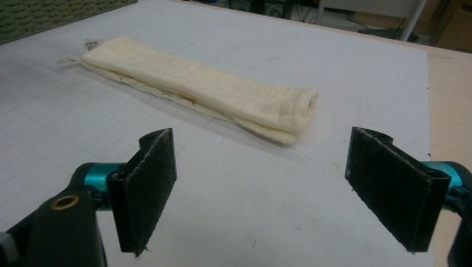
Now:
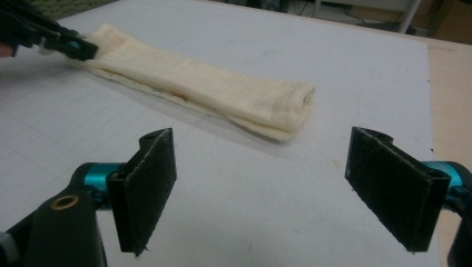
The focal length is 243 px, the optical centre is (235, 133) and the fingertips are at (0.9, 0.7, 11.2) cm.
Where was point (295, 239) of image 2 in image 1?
[297, 236]
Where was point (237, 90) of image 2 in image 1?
[245, 94]
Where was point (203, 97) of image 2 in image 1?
[212, 100]
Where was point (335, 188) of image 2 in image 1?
[336, 189]
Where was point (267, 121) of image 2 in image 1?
[274, 124]
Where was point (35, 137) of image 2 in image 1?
[50, 136]
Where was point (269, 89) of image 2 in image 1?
[275, 94]
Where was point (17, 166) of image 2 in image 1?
[33, 163]
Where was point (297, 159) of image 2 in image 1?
[300, 161]
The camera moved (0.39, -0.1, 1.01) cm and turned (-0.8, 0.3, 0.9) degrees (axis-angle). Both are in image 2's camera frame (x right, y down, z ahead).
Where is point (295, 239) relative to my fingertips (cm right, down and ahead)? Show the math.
In image 1: (297, 236)
Lens distortion: small
Corrected for the turn = (297, 236) rotated by (0.8, -0.3, -0.9) degrees = (297, 231)
Parallax in y = 231 - 239 = -8 px, too small to triangulate
Estimated depth ≈ 15.3 cm
Right of the camera = (x - centre x) * depth / focal length = (295 - 235) * 15.3 / 243 = 3.8 cm
Down from the camera = (y - centre y) * depth / focal length = (239 - 133) * 15.3 / 243 = 6.7 cm
From the fingertips = (right, down, depth) - fingertips = (3.8, 6.7, 15.3) - (0.9, 0.7, 11.2) = (2.9, 6.0, 4.1) cm
Between the fingers? no
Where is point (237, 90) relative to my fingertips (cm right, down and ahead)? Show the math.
In image 1: (245, 94)
Lens distortion: small
Corrected for the turn = (245, 94) rotated by (0.8, -0.3, -0.9) degrees = (243, 90)
Parallax in x = 243 - 237 = 6 px, too small to triangulate
Estimated depth ≈ 25.0 cm
Right of the camera = (x - centre x) * depth / focal length = (237 - 235) * 25.0 / 243 = 0.2 cm
Down from the camera = (y - centre y) * depth / focal length = (90 - 133) * 25.0 / 243 = -4.4 cm
From the fingertips = (right, down, depth) - fingertips = (0.2, -4.4, 25.0) - (0.9, 0.7, 11.2) = (-0.7, -5.1, 13.8) cm
Between the fingers? no
